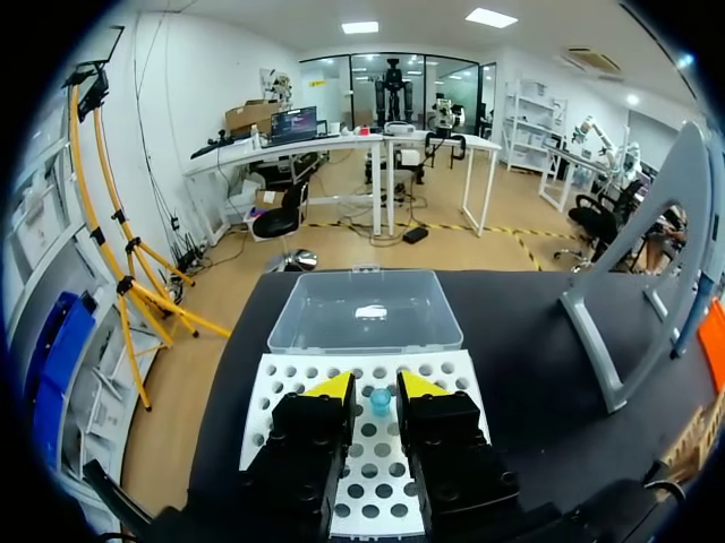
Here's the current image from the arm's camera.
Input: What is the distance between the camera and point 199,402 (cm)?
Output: approx. 85.3 cm
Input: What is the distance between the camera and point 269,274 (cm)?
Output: approx. 30.6 cm
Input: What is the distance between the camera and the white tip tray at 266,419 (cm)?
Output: approx. 10.6 cm
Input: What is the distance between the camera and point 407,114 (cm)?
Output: approx. 237.7 cm
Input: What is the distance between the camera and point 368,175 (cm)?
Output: approx. 266.9 cm
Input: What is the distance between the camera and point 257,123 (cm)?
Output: approx. 204.9 cm
